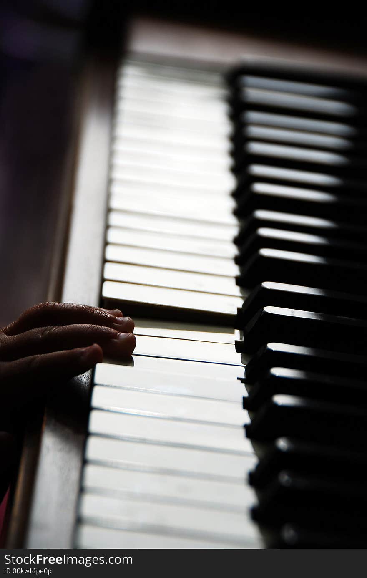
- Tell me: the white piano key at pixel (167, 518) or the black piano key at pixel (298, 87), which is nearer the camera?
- The white piano key is nearer the lens.
